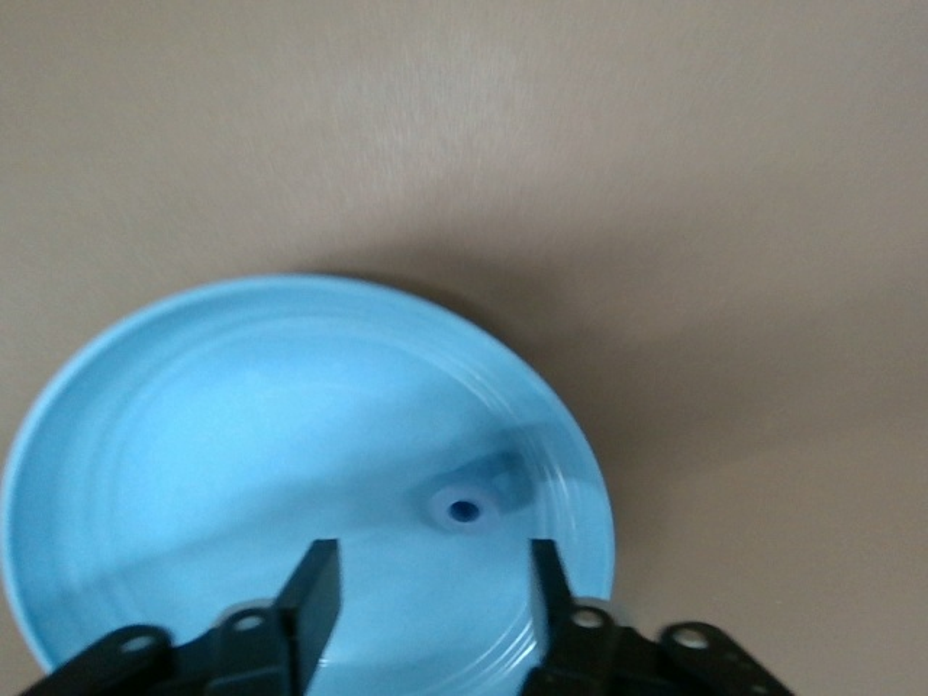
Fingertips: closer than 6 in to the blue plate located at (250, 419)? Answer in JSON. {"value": true}
